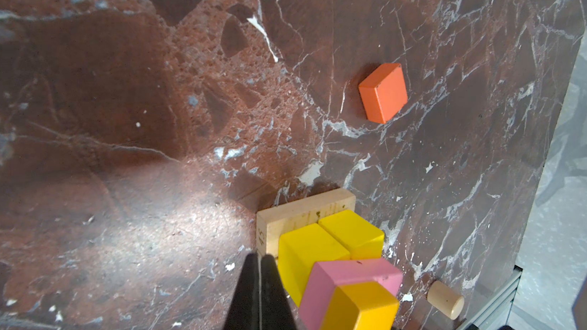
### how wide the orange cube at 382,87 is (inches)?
1.3 inches

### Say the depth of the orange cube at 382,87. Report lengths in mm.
166 millimetres

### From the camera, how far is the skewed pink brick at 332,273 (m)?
0.117 metres

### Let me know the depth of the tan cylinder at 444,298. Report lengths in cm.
30.0 centimetres

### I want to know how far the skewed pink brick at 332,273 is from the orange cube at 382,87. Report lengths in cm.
11.6 centimetres

